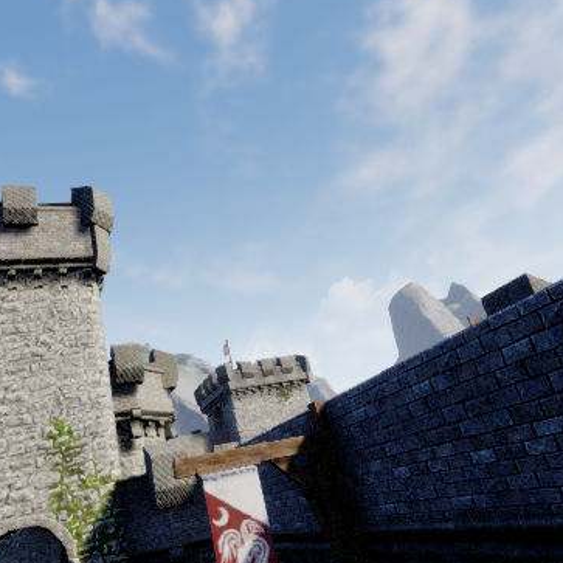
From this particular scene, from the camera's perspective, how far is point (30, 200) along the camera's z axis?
20381 mm

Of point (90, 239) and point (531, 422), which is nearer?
point (531, 422)

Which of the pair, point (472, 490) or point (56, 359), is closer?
point (472, 490)

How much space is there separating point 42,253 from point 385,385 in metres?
16.6

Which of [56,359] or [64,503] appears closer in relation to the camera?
[64,503]

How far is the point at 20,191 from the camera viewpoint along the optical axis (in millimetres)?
20400

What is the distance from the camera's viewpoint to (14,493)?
16.2 m

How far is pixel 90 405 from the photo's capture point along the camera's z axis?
730 inches

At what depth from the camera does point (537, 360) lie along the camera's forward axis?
6.34 m

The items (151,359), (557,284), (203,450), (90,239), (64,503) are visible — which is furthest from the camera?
(203,450)

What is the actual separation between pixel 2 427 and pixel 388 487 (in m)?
14.6

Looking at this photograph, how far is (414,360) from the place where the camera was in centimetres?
821

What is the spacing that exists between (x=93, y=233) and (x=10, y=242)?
344cm

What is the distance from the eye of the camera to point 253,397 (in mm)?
55946

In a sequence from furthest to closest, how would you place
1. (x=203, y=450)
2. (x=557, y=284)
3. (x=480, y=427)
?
(x=203, y=450) > (x=480, y=427) > (x=557, y=284)

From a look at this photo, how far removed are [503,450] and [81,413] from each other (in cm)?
1590

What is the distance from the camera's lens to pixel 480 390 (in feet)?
23.3

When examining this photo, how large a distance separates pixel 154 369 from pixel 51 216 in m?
9.41

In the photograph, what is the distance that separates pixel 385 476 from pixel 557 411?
373 cm

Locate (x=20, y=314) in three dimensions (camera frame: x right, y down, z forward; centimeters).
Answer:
(-1056, 135, 1900)

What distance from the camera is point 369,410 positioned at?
930cm

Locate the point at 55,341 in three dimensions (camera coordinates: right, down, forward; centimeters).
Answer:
(-917, 247, 1905)

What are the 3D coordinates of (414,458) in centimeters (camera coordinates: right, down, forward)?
(214, 292, 829)
